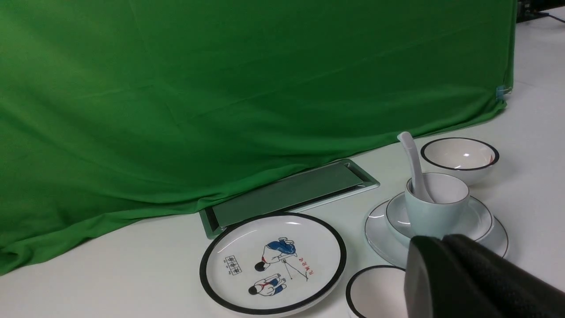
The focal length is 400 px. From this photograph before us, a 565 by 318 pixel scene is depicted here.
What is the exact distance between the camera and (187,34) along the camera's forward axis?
603mm

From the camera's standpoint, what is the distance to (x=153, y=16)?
579 mm

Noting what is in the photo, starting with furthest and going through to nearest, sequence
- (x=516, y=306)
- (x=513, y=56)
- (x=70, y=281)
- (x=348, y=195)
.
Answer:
1. (x=513, y=56)
2. (x=348, y=195)
3. (x=70, y=281)
4. (x=516, y=306)

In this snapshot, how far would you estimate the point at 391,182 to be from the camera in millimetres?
679

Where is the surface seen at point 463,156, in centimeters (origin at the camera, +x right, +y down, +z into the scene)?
(29.7, -1.3, 65.9)

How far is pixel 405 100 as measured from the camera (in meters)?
0.78

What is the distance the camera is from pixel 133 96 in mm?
610

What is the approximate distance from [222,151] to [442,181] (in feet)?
1.16

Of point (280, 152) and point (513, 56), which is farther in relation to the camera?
point (513, 56)

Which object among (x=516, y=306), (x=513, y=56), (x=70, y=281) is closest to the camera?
(x=516, y=306)

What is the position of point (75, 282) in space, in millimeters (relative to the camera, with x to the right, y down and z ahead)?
(-289, 164, 557)

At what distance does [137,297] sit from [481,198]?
513 mm

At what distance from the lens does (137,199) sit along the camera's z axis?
0.66m

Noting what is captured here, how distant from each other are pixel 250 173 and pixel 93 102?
0.28m

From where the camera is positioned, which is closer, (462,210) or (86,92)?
(462,210)

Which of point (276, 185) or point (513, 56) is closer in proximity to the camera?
point (276, 185)

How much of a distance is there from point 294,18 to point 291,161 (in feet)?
0.81

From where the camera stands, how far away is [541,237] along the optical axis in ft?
1.70

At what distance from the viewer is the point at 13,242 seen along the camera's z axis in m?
0.62

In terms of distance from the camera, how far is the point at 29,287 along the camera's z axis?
0.56 metres

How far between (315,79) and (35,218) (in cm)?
50.7

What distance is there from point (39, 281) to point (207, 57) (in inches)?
16.05

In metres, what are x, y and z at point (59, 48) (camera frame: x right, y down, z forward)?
(-0.311, -0.160, 0.556)
